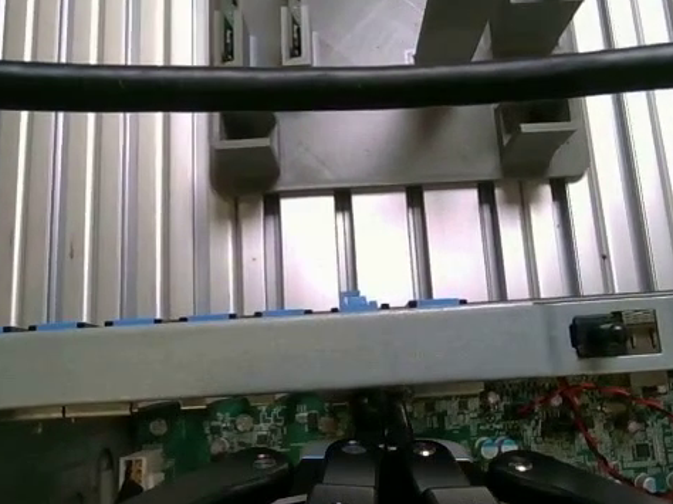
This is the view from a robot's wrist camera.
Query: What depth does the camera see pixel (0, 364) at? Roughly is fine. Spell it out.
Result: twelve centimetres
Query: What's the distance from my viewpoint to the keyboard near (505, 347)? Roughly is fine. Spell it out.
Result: not visible
Query: Where in the image can you see any case wall?
Result: (305, 342)
Query: Which one's nearer, pixel (14, 425) or pixel (30, 256)?
Result: pixel (14, 425)
